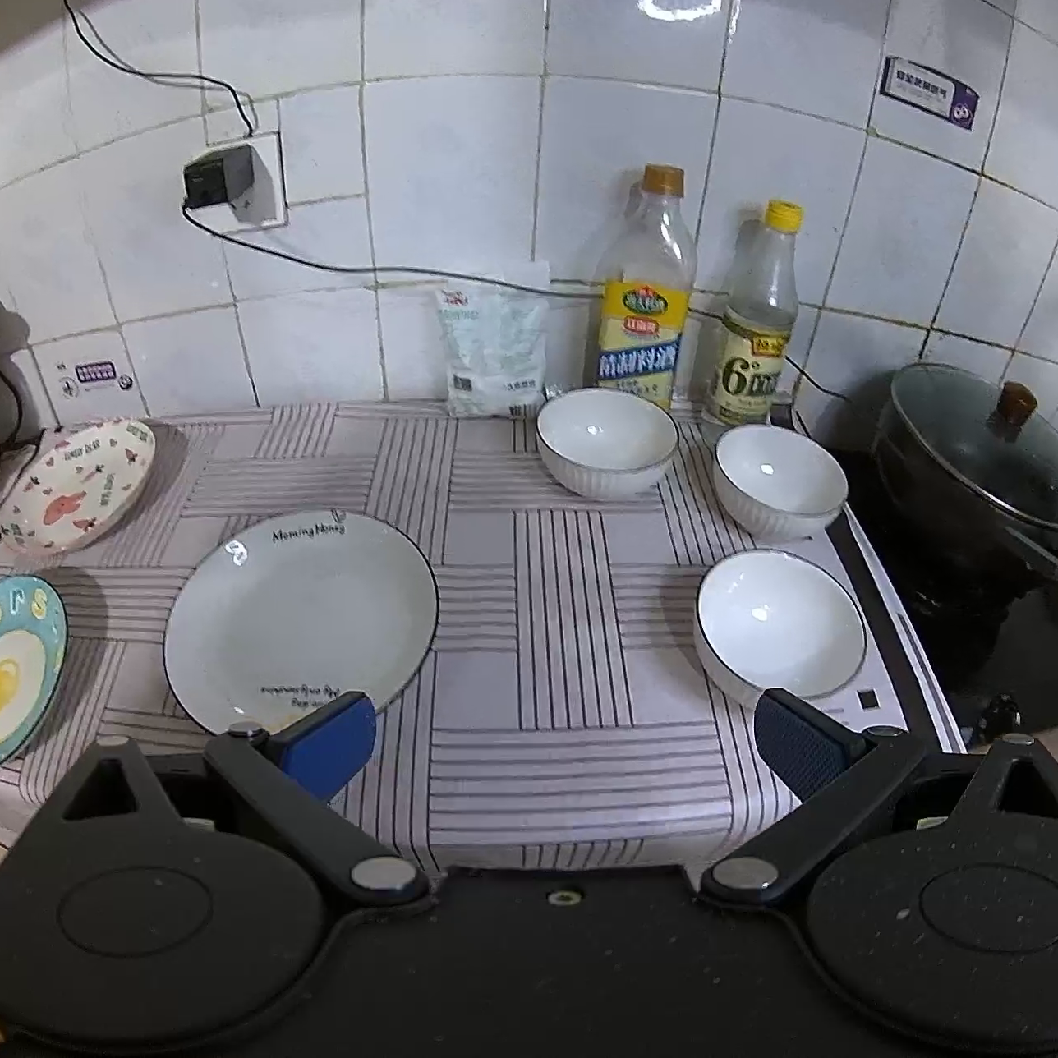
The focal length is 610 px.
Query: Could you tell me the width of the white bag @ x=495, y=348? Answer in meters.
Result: about 0.094 meters
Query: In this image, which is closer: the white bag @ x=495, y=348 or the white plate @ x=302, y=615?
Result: the white plate
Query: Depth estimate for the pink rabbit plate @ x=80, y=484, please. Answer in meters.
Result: about 0.519 meters
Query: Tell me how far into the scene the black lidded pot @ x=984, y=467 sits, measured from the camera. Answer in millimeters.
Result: about 507 millimeters
